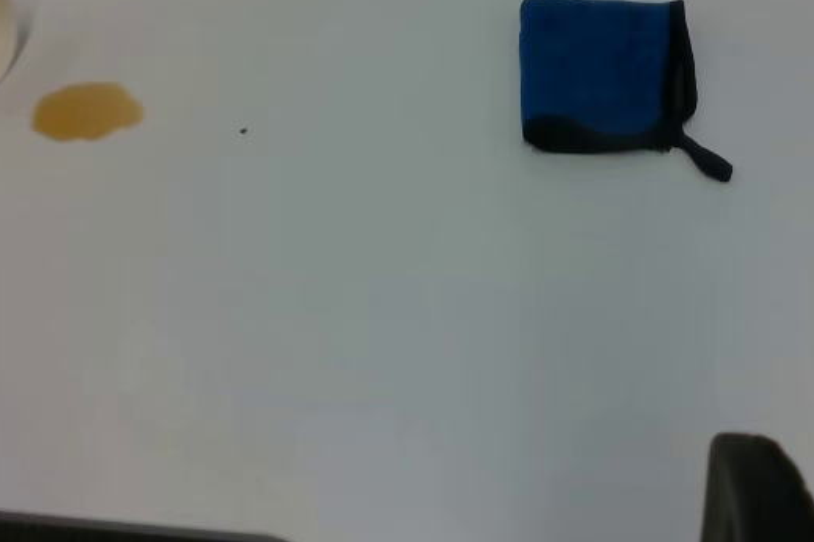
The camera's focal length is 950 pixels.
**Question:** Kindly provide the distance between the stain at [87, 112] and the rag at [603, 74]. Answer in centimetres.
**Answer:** around 32.1 centimetres

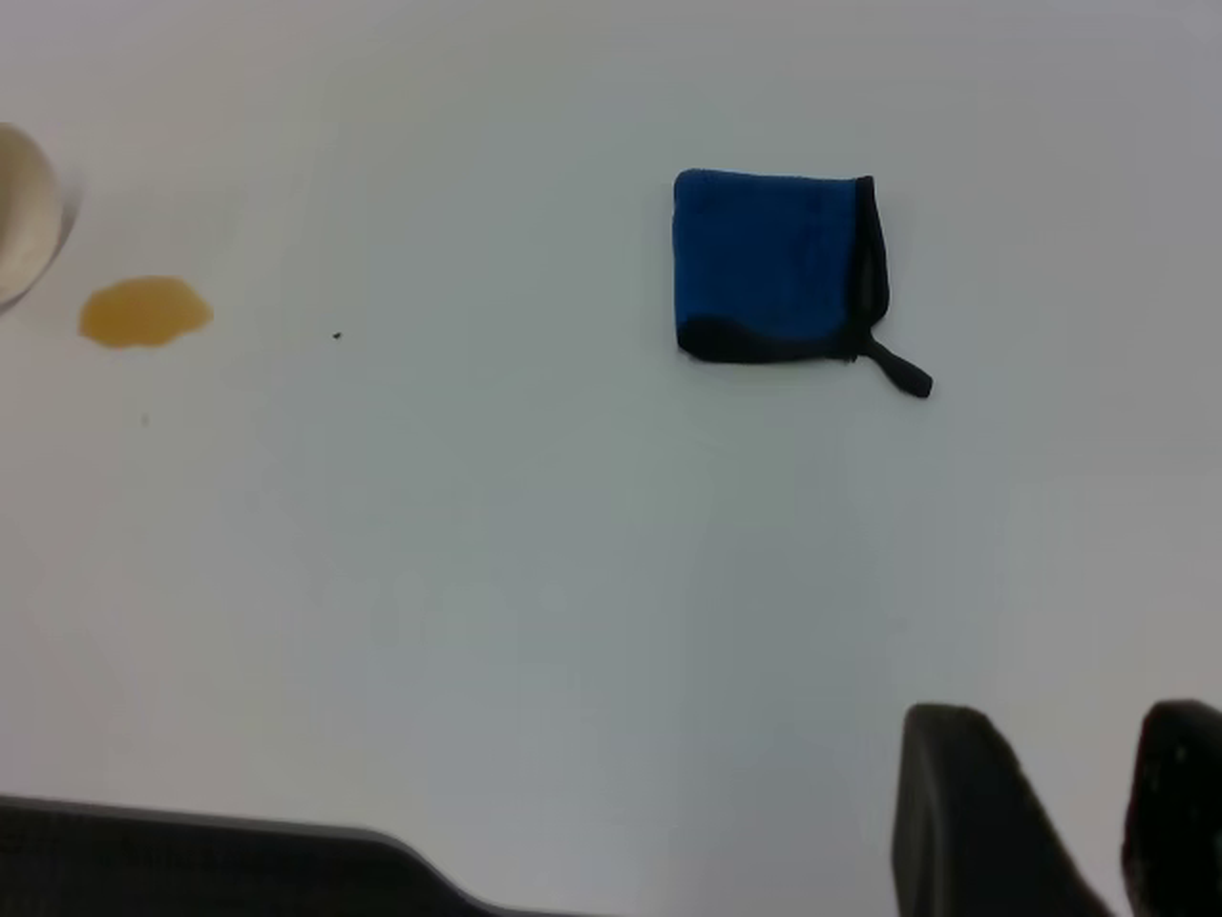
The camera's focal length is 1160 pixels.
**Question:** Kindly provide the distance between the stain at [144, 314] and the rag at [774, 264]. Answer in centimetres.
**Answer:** around 32.2 centimetres

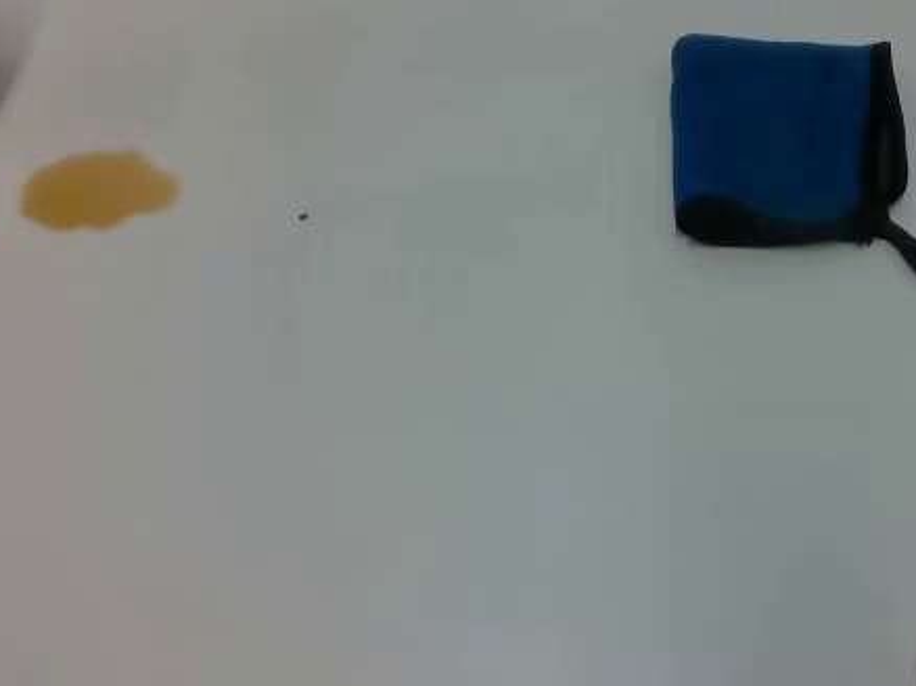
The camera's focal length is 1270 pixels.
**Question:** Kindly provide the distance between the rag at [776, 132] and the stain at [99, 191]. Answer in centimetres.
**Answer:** around 31.7 centimetres

